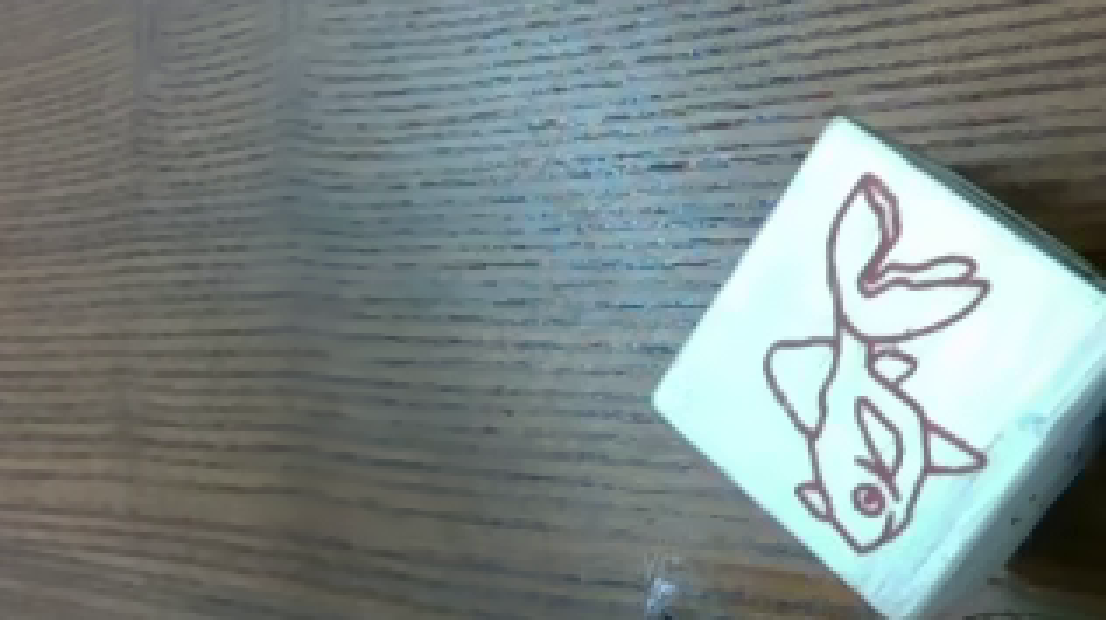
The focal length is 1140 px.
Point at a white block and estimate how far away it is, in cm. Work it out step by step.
Position in the image: (908, 376)
Edge pixels: (789, 522), (1012, 217)
Span in pixels = √((1012 − 789)² + (522 − 217)²) = 378 px
True span ≈ 3.0 cm
Depth = focal length × true span ÷ span in pixels = 1140 × 3.0 ÷ 378 = 9.0 cm
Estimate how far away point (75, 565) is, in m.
0.187
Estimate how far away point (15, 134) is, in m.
0.205
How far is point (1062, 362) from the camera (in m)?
0.082
